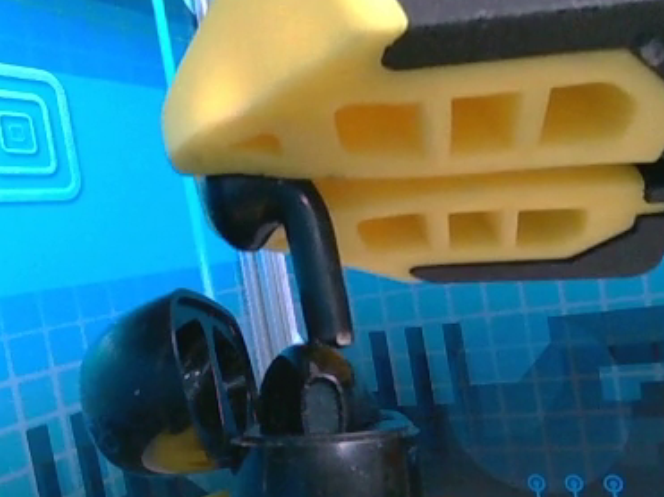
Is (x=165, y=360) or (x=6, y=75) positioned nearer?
(x=165, y=360)

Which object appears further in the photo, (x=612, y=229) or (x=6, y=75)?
(x=6, y=75)

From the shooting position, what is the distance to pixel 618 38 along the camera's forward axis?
7.0cm

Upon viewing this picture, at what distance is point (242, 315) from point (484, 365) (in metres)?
0.274

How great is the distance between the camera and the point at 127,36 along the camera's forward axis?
27.96 inches

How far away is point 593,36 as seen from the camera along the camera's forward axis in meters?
0.070

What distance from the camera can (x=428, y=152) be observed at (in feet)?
0.280

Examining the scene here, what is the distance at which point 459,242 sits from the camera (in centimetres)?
10.7

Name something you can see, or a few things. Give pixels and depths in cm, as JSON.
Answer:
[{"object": "black charging case", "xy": [326, 485], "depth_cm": 6.2}]

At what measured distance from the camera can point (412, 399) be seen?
74.6 centimetres

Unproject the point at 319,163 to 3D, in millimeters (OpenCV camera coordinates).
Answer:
(-2, -11, 89)

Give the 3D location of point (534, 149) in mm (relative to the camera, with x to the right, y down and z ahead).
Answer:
(24, -12, 84)

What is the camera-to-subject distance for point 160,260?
69.7 centimetres

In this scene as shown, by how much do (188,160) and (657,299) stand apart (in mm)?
617

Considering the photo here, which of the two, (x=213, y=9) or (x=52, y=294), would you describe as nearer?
(x=213, y=9)

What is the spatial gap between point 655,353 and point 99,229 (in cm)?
51.8

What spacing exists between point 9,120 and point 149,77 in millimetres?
182

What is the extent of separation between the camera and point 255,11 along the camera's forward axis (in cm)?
8.4
